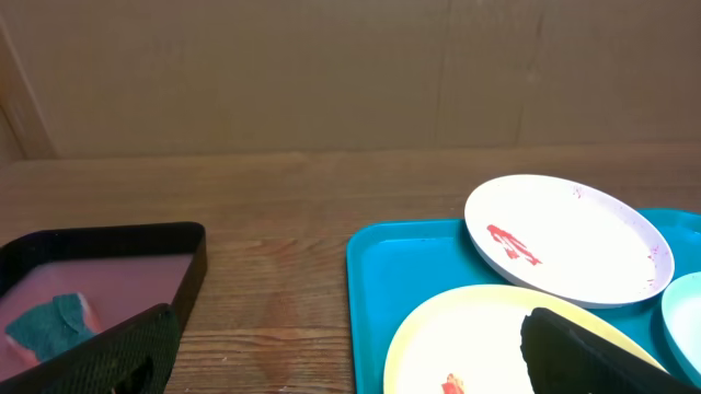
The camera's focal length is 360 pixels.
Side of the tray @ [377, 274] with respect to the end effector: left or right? I'm going with right.
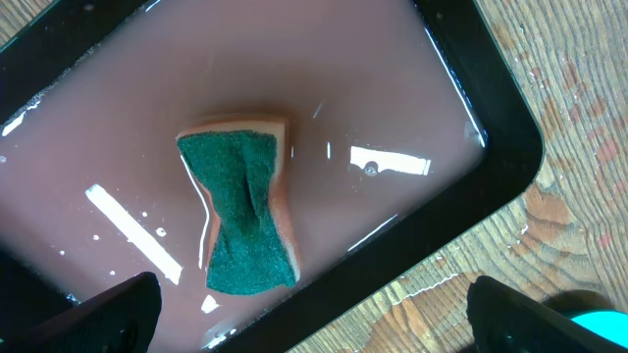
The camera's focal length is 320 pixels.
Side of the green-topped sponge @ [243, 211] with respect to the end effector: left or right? I'm going with left.
